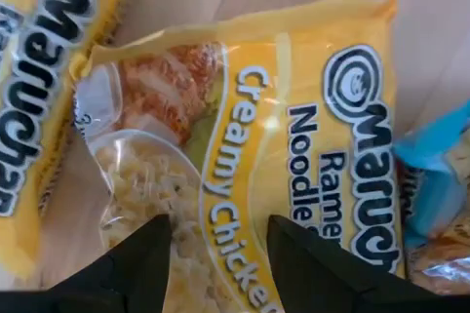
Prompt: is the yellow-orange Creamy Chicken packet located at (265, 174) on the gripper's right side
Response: Yes

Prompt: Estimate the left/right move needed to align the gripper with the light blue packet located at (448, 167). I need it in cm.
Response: I'd say 7.0 centimetres to the right.

